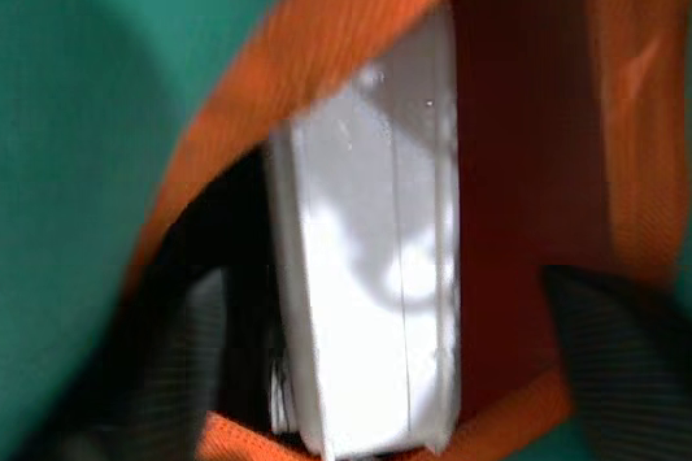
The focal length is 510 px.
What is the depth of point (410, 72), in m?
0.07
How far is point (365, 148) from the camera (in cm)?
7.7
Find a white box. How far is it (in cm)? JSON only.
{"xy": [370, 256], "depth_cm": 8.3}
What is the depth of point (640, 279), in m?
0.08
